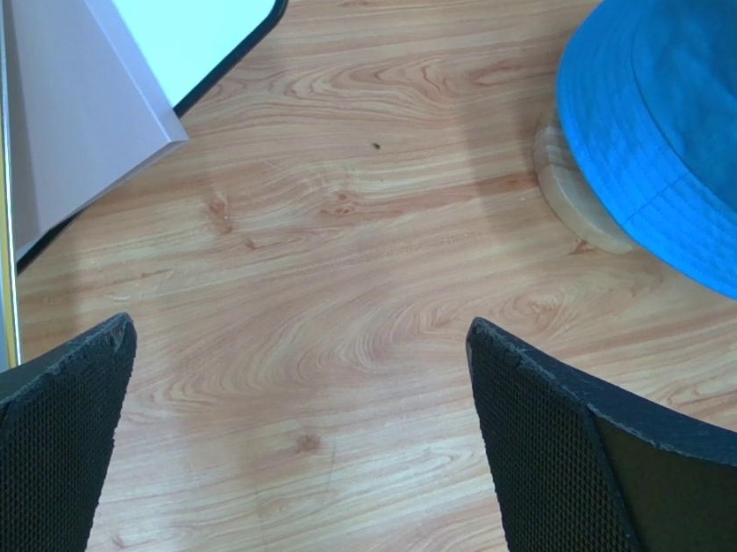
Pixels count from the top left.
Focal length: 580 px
In a right-to-left scan of the image, is the wooden stand at column 566, row 192 met before or after the midpoint? Answer in JSON.
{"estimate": "before"}

In the picture, is moving to the blue bucket hat from the centre a move away from or towards the left edge? Answer in JSON.
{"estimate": "away from"}

From the camera's perspective, if the gripper moves sideways to knock the blue bucket hat aside, is the gripper side farthest from the blue bucket hat its left or right? Answer in JSON.
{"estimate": "left"}

